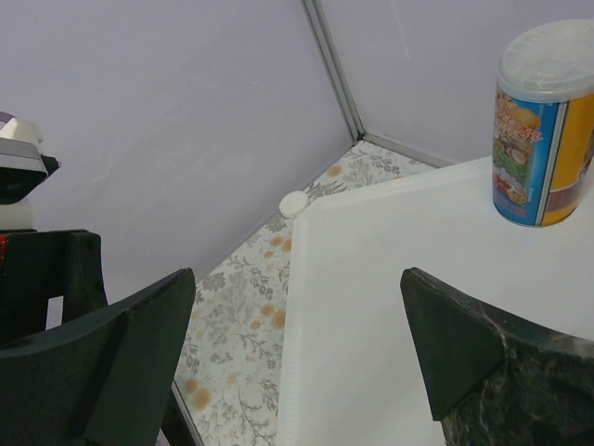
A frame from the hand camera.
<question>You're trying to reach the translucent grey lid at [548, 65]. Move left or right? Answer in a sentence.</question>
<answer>In this image, the translucent grey lid at [548, 65] sits on the gripper's right.</answer>
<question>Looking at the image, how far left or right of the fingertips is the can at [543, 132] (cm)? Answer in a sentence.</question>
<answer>The lateral shift required before the jaws line up with the can at [543, 132] is 15.4 centimetres to the right.</answer>
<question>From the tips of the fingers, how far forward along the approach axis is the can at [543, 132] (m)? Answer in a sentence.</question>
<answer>The forward distance from the fingertips along the tool axis to the can at [543, 132] is 0.111 metres.</answer>
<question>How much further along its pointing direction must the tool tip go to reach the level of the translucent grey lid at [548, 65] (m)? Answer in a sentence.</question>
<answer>To be level with the translucent grey lid at [548, 65], the gripper must still advance 0.127 metres.</answer>
